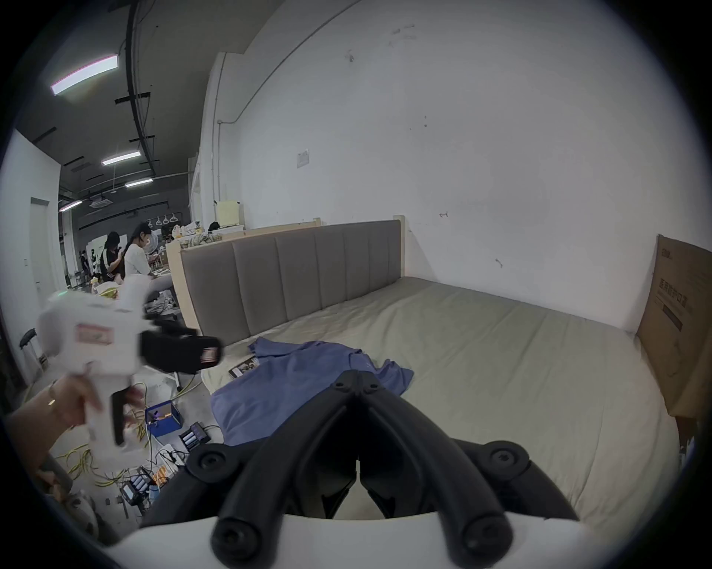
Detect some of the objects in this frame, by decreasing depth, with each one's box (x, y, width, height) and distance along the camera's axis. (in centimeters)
- gray upholstered headboard: [181, 219, 220, 126], 63.9 cm
- blue t-shirt: [211, 337, 203, 109], 39.1 cm

